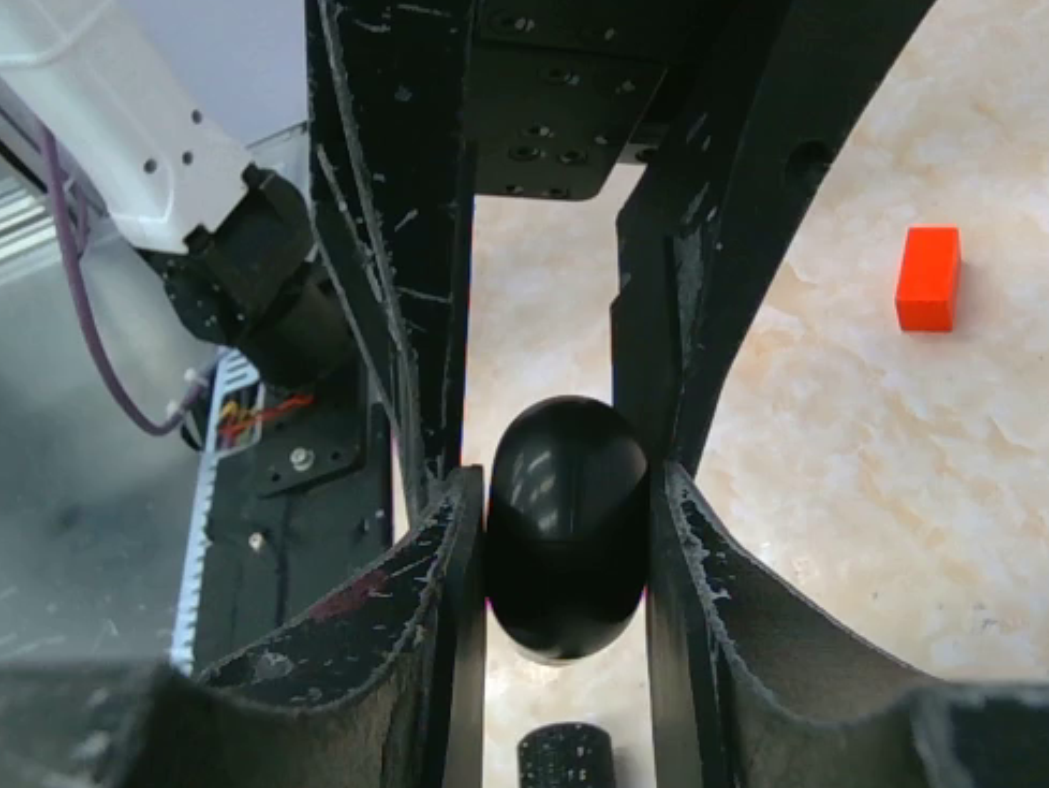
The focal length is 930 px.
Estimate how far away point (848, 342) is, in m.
0.48
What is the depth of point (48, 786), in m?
0.03
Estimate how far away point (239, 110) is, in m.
0.80
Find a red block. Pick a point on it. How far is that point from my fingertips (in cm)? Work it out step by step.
Where the fingertips would meet: pixel (576, 487), depth ≈ 14.9 cm
Red block: pixel (932, 243), depth ≈ 46.8 cm
Forward = object depth - fingertip depth = 46.8 - 14.9 = 31.9 cm
Right of the fingertips ≈ 17.1 cm
Down from the fingertips ≈ -7.8 cm
Distance = √(forward² + right² + down²) = √(31.9² + 17.1² + (-7.8)²) = 37.0 cm
